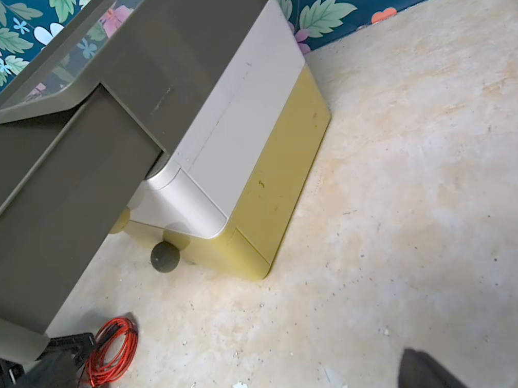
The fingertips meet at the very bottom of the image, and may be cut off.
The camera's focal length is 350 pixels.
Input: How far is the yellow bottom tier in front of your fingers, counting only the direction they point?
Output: About 6.4 inches.
